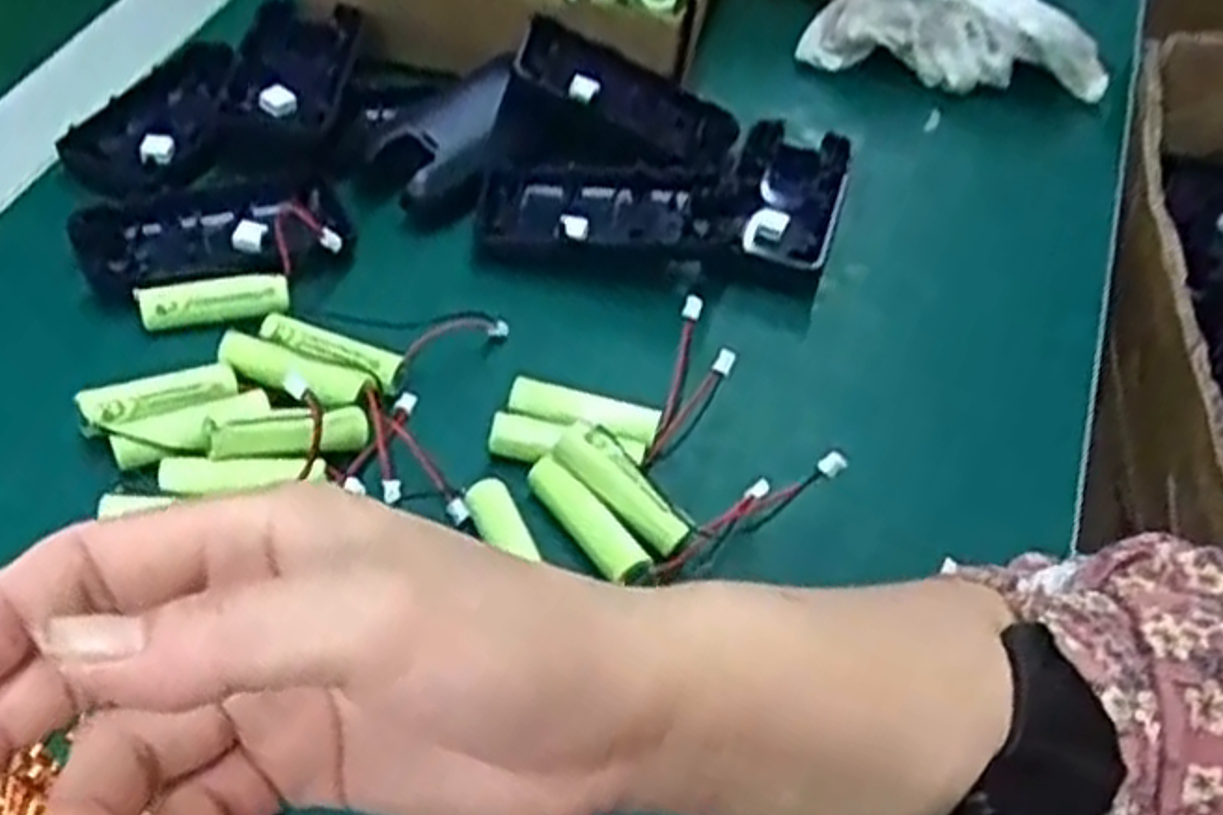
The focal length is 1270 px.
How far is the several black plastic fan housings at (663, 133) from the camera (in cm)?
47.3
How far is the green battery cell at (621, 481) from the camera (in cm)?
39.6
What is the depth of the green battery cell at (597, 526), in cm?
39.4
